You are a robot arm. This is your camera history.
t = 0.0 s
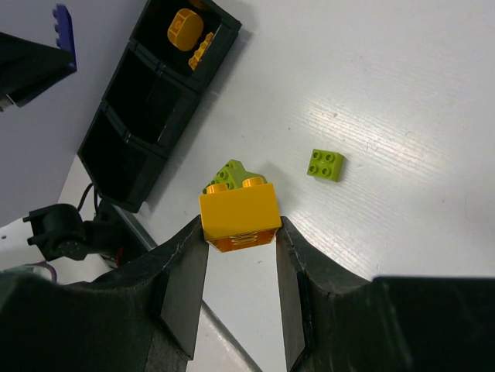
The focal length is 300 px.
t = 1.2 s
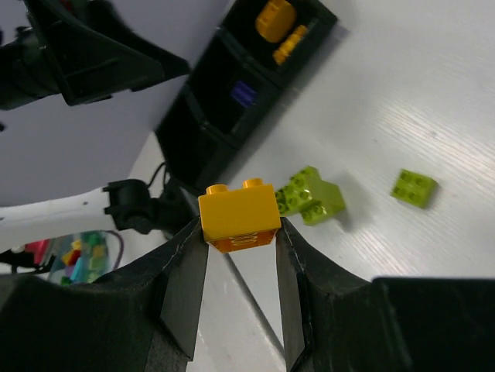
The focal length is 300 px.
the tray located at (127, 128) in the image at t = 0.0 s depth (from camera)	20 inches
